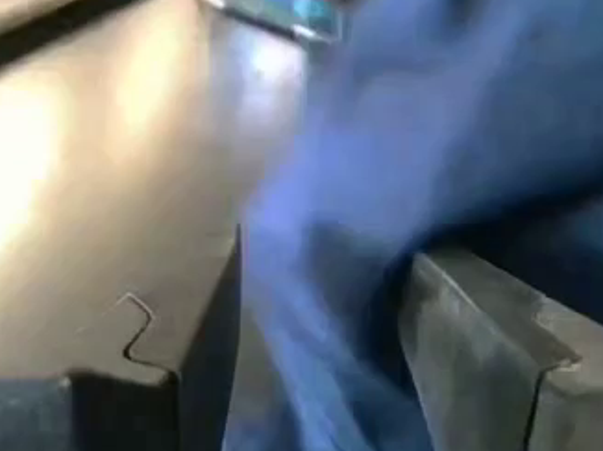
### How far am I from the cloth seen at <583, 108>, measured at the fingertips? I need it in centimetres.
5.2

